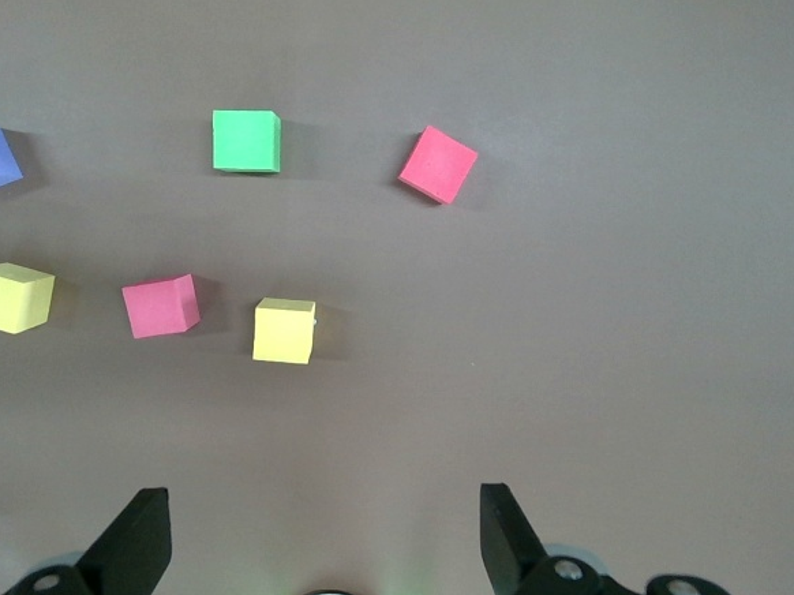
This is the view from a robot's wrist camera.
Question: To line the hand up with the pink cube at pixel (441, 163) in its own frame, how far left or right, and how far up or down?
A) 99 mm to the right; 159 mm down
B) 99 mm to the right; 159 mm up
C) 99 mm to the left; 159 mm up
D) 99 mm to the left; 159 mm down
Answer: B)

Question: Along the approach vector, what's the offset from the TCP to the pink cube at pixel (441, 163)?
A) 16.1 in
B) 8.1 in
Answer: A)

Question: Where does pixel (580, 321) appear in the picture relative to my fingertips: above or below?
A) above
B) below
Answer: A)

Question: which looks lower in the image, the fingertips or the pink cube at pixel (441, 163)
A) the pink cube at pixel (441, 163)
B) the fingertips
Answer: B)

